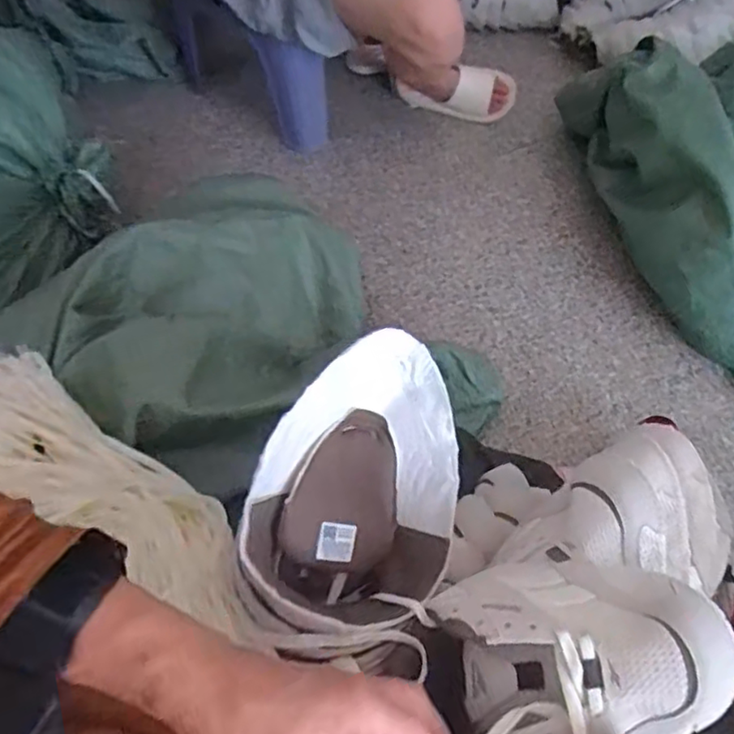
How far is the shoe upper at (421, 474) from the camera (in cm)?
46.9
